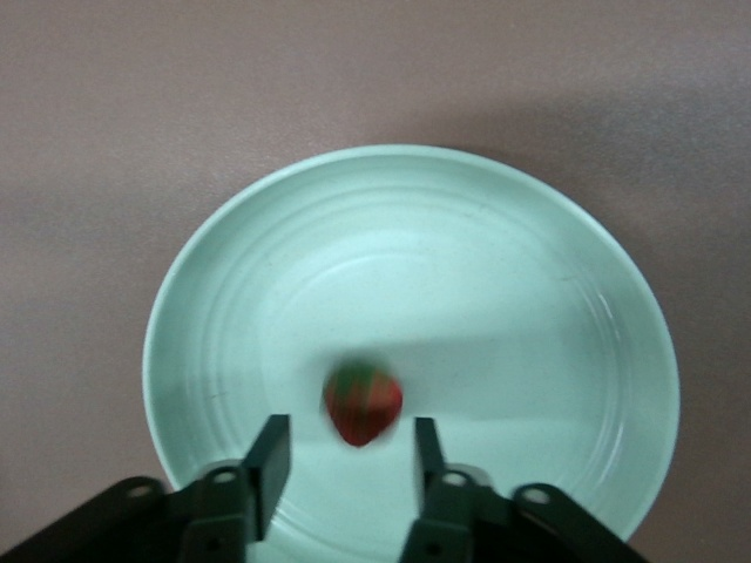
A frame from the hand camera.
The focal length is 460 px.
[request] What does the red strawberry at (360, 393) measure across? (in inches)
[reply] 1.3 in
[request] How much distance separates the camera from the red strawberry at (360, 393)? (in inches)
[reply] 7.2 in
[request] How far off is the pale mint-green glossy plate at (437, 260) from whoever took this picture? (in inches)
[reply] 6.8 in
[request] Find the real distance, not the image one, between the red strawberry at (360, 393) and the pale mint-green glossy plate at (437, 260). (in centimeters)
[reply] 6.1 cm
